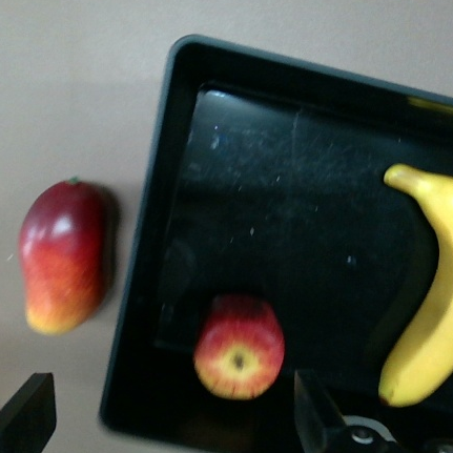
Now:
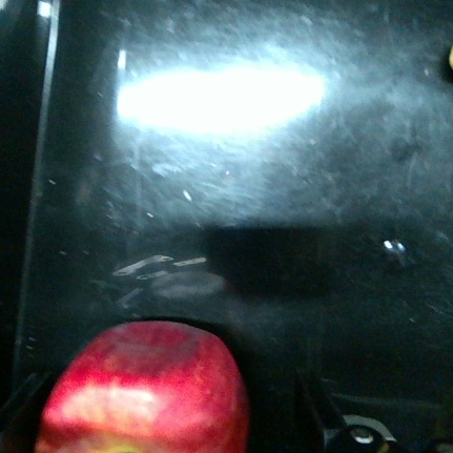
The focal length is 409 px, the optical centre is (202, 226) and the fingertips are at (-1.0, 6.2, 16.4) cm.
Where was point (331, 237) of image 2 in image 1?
[321, 255]
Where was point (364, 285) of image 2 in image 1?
[335, 278]
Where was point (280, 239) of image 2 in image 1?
[295, 256]
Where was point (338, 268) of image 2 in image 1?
[324, 270]
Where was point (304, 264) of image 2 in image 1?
[307, 267]
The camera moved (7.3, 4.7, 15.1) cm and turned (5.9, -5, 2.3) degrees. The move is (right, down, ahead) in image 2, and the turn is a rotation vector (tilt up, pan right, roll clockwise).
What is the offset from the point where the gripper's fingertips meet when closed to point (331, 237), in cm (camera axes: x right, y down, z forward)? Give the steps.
Match in image 1: (321, 255)
Lens distortion: small
Corrected for the turn = (321, 255) rotated by (-5.9, 5, -2.3) degrees = (365, 294)
Parallax in y = 294 − 237 = 57 px
Pixels from centre = 294 − 226 = 68 px
Depth = (focal length × move down − pixels from centre × move ahead) ÷ parallax = (409 × 4.7 − 68 × 15.1) ÷ 57 = (1922.3 − 1026.8) ÷ 57 = 895.5 ÷ 57 = 15.7 cm
Right of the camera = (x − centre x) × depth ÷ focal length = (331 − 202) × 15.7 ÷ 409 = 5.0 cm
Down from the camera = (y − centre y) × depth ÷ focal length = (237 − 226) × 15.7 ÷ 409 = 0.4 cm
From the fingertips = (right, down, depth) − fingertips = (5.0, 0.4, 15.7) − (-1.0, 6.2, 16.4) = (6.0, -5.8, -0.7) cm
Would closing now pinch that exact spot? no
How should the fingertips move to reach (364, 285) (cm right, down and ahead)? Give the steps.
Match in image 1: (335, 278)
Lens distortion: small
Corrected for the turn = (335, 278) rotated by (-5.9, 5, -2.3) degrees = (382, 318)
Parallax in y = 318 − 285 = 33 px
Pixels from centre = 318 − 226 = 92 px
Depth = (focal length × move down − pixels from centre × move ahead) ÷ parallax = (409 × 4.7 − 92 × 15.1) ÷ 33 = (1922.3 − 1389.2) ÷ 33 = 533.1 ÷ 33 = 16.2 cm
Right of the camera = (x − centre x) × depth ÷ focal length = (364 − 202) × 16.2 ÷ 409 = 6.4 cm
Down from the camera = (y − centre y) × depth ÷ focal length = (285 − 226) × 16.2 ÷ 409 = 2.3 cm
From the fingertips = (right, down, depth) − fingertips = (6.4, 2.3, 16.2) − (-1.0, 6.2, 16.4) = (7.4, -3.9, -0.2) cm
Would closing now pinch that exact spot? no
